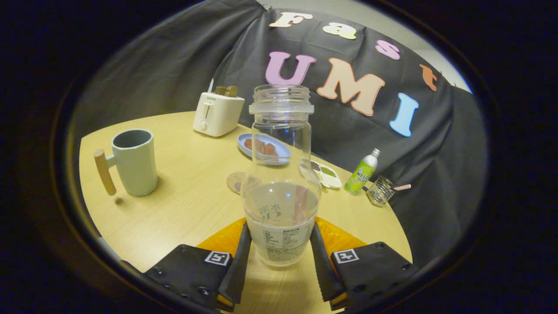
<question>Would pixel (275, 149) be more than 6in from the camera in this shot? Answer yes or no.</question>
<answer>No.</answer>
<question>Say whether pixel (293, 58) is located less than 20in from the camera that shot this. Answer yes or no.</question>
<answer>No.</answer>
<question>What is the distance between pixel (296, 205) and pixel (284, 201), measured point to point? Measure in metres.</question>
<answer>0.009m.</answer>
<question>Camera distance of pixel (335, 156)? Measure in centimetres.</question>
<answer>83.1cm.</answer>
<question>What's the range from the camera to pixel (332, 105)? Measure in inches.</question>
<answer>28.4in.</answer>
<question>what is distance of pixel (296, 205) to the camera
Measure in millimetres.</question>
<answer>90mm.</answer>
